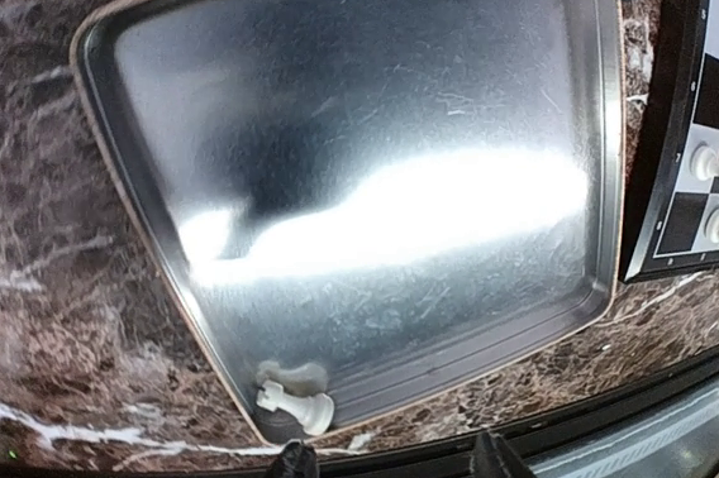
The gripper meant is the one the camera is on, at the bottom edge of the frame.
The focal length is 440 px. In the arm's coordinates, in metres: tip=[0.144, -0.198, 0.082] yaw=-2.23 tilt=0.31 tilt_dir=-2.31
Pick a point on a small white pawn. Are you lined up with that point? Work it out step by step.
Small white pawn: at (314, 410)
Spot straight below the gripper: (334, 299)
Offset right in the picture ~ -0.015 m
Offset up in the picture ~ -0.043 m
Picture right, in the arm's axes = (cos(yaw), sin(yaw)) = (cos(-2.23), sin(-2.23)) = (-0.612, -0.790)
Picture up, in the arm's axes = (-sin(yaw), cos(yaw)) = (0.790, -0.612)
Move = offset right * picture right + offset up * picture up = -0.015 * (-0.612, -0.790) + (-0.043) * (0.790, -0.612) = (-0.025, 0.038) m
Goal = tip + move = (0.144, -0.198) + (-0.025, 0.038) = (0.119, -0.160) m
Length of the move = sqrt((-0.025)**2 + 0.038**2) = 0.045 m
Lined up (within 0.02 m)? 0.045 >= 0.02, so no
